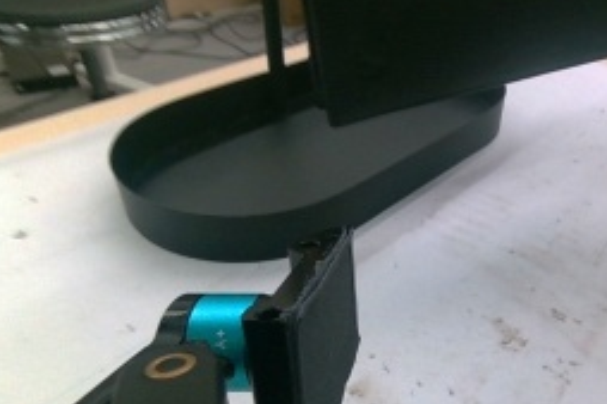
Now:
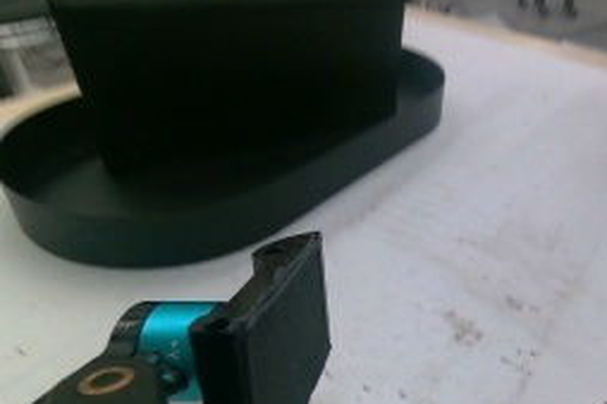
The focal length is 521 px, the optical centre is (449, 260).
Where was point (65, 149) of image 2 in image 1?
[164, 148]
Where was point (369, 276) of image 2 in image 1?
[425, 280]
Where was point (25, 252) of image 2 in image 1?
[131, 240]
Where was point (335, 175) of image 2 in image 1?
[399, 183]
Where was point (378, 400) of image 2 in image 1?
[429, 395]
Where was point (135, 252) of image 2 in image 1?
[223, 246]
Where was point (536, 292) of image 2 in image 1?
[580, 305]
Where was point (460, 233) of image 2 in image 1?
[511, 244]
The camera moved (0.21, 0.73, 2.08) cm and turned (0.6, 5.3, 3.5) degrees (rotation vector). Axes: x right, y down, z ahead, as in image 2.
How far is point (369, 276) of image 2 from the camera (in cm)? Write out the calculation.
Same point in image 1: (425, 280)
Lens distortion: small
Corrected for the turn = (425, 280) rotated by (-0.6, -5.3, -3.5) degrees = (378, 289)
Parallax in y = 289 − 276 = 13 px
Pixels from centre = 289 − 260 = 29 px
Depth = (focal length × move down − pixels from centre × move ahead) / parallax = (521 × 0.73 − 29 × 2.08) / 13 = (380.33 − 60.32) / 13 = 320.01 / 13 = 24.6 cm
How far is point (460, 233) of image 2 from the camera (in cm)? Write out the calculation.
Same point in image 1: (511, 244)
Lens distortion: small
Corrected for the turn = (511, 244) rotated by (-0.6, -5.3, -3.5) degrees = (462, 247)
Parallax in y = 247 − 233 = 14 px
Pixels from centre = 247 − 260 = -13 px
Depth = (focal length × move down − pixels from centre × move ahead) / parallax = (521 × 0.73 − (-13) × 2.08) / 14 = (380.33 − (-27.04)) / 14 = 407.37 / 14 = 29.1 cm
